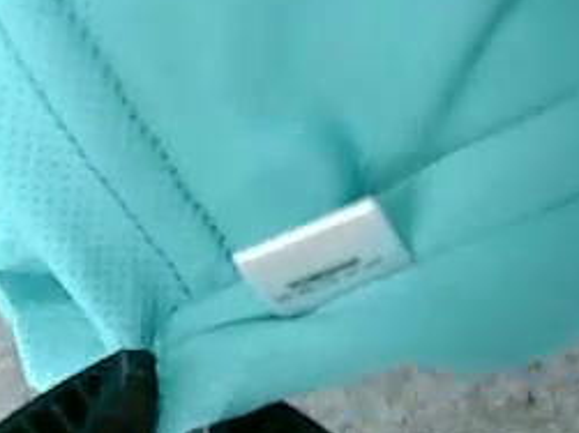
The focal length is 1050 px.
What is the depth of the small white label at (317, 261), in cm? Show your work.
True size ~ 1.8 cm
Edge pixels: (254, 289), (392, 230)
Apparent size = sqrt((392 - 254)**2 + (289 - 230)**2) = 150 px
Depth = focal length * true size / apparent size = 1050 * 1.8 / 150 = 12.6 cm
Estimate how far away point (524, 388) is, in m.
0.153
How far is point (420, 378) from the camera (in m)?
0.151
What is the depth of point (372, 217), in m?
0.124
